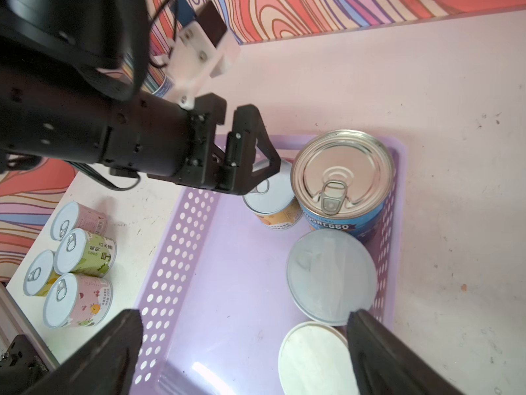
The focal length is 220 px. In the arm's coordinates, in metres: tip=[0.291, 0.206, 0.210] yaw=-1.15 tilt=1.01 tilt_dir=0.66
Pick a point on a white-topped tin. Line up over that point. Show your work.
White-topped tin: at (313, 355)
Going straight down, the gripper lands at: (298, 326)
Gap right in the picture ≈ 0.011 m
Gap up in the picture ≈ -0.020 m
Picture right, in the arm's axes = (cos(yaw), sin(yaw)) = (cos(-1.15), sin(-1.15)) = (0.408, -0.913)
Picture up, in the arm's axes = (-sin(yaw), cos(yaw)) = (0.913, 0.408)
Move = gap right * picture right + gap up * picture up = 0.011 * (0.408, -0.913) + (-0.020) * (0.913, 0.408) = (-0.014, -0.018) m
Goal = tip + move = (0.291, 0.206) + (-0.014, -0.018) = (0.277, 0.188) m
Distance to move = sqrt((-0.014)^2 + (-0.018)^2) = 0.023 m
Lined up already (within 0.02 m)? 0.023 >= 0.02, so no
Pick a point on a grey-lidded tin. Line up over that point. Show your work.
Grey-lidded tin: at (331, 277)
Going straight down, the gripper lands at: (298, 326)
Gap right in the picture ≈ 0.034 m
Gap up in the picture ≈ 0.035 m
Picture right, in the arm's axes = (cos(yaw), sin(yaw)) = (cos(-1.15), sin(-1.15)) = (0.408, -0.913)
Picture up, in the arm's axes = (-sin(yaw), cos(yaw)) = (0.913, 0.408)
Move = gap right * picture right + gap up * picture up = 0.034 * (0.408, -0.913) + 0.035 * (0.913, 0.408) = (0.046, -0.017) m
Goal = tip + move = (0.291, 0.206) + (0.046, -0.017) = (0.337, 0.189) m
Distance to move = sqrt(0.046^2 + (-0.017)^2) = 0.049 m
Lined up already (within 0.02 m)? 0.049 >= 0.02, so no
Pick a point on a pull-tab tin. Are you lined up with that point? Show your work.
Pull-tab tin: at (271, 202)
Going straight down, the gripper lands at: (298, 326)
Gap right in the picture ≈ -0.022 m
Gap up in the picture ≈ 0.126 m
Picture right, in the arm's axes = (cos(yaw), sin(yaw)) = (cos(-1.15), sin(-1.15)) = (0.408, -0.913)
Picture up, in the arm's axes = (-sin(yaw), cos(yaw)) = (0.913, 0.408)
Move = gap right * picture right + gap up * picture up = -0.022 * (0.408, -0.913) + 0.126 * (0.913, 0.408) = (0.106, 0.071) m
Goal = tip + move = (0.291, 0.206) + (0.106, 0.071) = (0.397, 0.277) m
Distance to move = sqrt(0.106^2 + 0.071^2) = 0.128 m
Lined up (within 0.02 m)? 0.128 >= 0.02, so no
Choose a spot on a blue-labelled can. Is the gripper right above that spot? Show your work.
Blue-labelled can: at (342, 177)
Going straight down, the gripper lands at: (298, 326)
Gap right in the picture ≈ 0.057 m
Gap up in the picture ≈ 0.111 m
Picture right, in the arm's axes = (cos(yaw), sin(yaw)) = (cos(-1.15), sin(-1.15)) = (0.408, -0.913)
Picture up, in the arm's axes = (-sin(yaw), cos(yaw)) = (0.913, 0.408)
Move = gap right * picture right + gap up * picture up = 0.057 * (0.408, -0.913) + 0.111 * (0.913, 0.408) = (0.125, -0.007) m
Goal = tip + move = (0.291, 0.206) + (0.125, -0.007) = (0.416, 0.199) m
Distance to move = sqrt(0.125^2 + (-0.007)^2) = 0.125 m
Lined up (within 0.02 m)? 0.125 >= 0.02, so no
